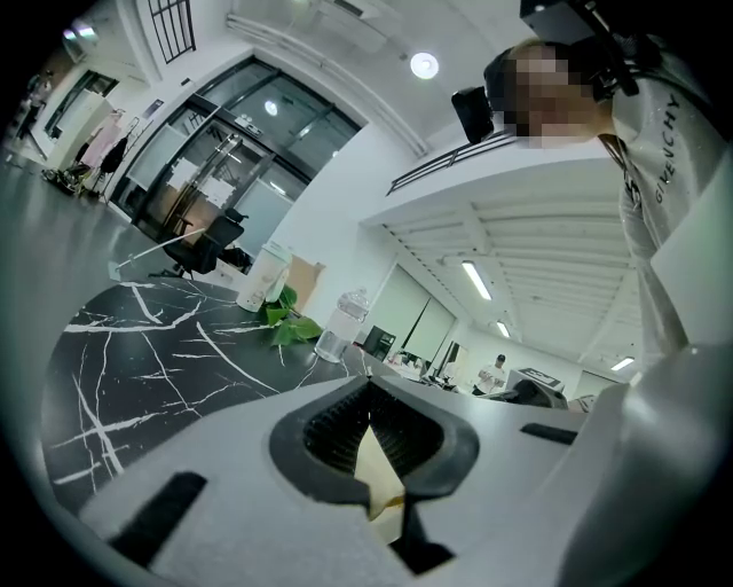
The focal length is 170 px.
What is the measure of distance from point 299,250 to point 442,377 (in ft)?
17.244

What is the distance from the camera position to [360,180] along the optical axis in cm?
311.8

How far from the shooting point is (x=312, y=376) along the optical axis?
284mm

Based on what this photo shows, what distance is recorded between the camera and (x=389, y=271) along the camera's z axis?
377.5 centimetres

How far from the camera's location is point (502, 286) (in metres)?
2.800

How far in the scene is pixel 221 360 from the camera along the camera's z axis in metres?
0.177

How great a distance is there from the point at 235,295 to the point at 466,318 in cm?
638.1

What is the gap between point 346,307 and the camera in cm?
41.4

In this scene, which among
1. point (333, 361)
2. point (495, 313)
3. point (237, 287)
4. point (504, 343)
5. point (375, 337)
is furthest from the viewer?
point (504, 343)

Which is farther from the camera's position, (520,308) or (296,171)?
(520,308)

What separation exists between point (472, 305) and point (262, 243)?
549.6cm

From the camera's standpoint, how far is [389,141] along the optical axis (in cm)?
321.7

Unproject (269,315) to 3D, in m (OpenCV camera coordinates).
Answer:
(-0.222, 0.052, 0.362)

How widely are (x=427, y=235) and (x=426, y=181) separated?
3.788 feet

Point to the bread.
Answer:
[373, 468]

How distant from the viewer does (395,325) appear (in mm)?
4388

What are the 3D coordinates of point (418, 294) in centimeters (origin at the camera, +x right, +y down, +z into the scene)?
(140.0, 2.4, 459.7)

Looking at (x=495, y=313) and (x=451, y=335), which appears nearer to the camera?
(x=495, y=313)
